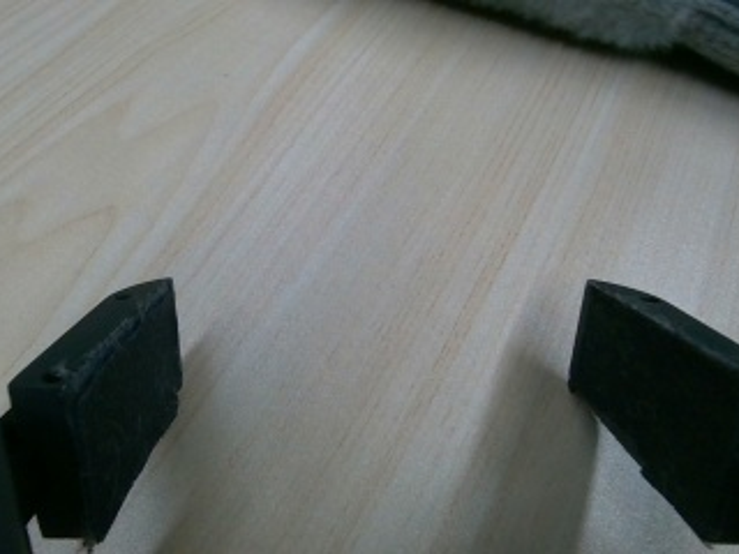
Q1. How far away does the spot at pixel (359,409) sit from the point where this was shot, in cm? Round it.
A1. 10 cm

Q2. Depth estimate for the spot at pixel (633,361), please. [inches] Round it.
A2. 3 in

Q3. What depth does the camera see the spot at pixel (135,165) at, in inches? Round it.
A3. 5 in

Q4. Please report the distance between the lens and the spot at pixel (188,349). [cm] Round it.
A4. 11 cm

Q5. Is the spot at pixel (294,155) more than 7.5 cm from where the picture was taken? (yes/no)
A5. yes

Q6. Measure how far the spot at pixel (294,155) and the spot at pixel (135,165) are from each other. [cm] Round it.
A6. 4 cm

